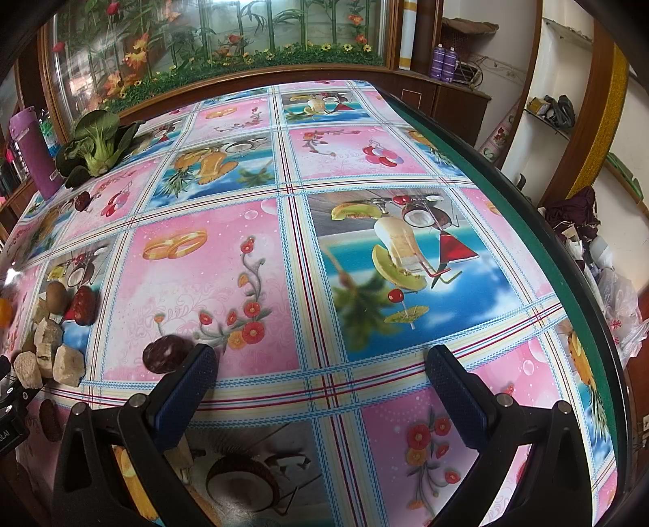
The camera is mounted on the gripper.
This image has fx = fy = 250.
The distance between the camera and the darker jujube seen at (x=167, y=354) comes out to 9.6 centimeters.
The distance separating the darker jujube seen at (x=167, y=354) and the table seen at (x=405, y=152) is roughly 27.6 centimeters.
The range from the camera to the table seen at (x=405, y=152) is 23.8 centimeters.
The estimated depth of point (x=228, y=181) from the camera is 20.0 centimeters.
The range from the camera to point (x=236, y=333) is 11.9 centimeters.
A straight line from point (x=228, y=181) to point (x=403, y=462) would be 23.4 centimeters long.
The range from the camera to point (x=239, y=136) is 26.4 centimeters.
